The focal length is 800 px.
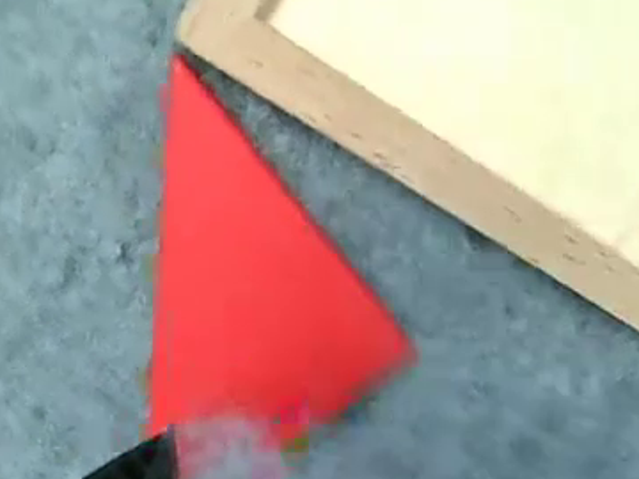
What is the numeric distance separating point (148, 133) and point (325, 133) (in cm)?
3.0

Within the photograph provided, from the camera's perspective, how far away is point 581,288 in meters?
0.153

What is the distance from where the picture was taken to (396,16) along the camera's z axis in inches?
5.13

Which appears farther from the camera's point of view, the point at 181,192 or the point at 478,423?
the point at 478,423

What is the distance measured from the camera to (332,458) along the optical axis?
0.543 feet

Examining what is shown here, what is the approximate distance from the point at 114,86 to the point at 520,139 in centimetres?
6.8

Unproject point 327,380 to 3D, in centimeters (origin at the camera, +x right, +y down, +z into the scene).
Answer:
(0.2, 2.7, 15.4)

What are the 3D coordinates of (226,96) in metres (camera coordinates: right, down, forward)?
(-0.016, -0.024, 0.135)

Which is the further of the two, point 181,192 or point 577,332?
point 577,332

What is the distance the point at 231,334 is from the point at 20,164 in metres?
0.048

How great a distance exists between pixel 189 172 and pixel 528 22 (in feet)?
0.191

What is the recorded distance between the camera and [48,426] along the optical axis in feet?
0.498

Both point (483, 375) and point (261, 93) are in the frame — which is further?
point (483, 375)

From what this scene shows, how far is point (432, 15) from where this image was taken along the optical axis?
13.1 centimetres

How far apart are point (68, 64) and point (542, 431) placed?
11.8 cm

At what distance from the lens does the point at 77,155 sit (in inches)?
5.27

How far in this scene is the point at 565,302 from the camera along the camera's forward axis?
0.159 meters

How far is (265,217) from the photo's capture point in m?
0.138

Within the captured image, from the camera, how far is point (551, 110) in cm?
14.0

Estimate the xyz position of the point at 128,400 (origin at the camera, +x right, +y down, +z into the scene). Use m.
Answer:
(-0.037, 0.031, 0.152)

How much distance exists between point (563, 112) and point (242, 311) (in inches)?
2.49
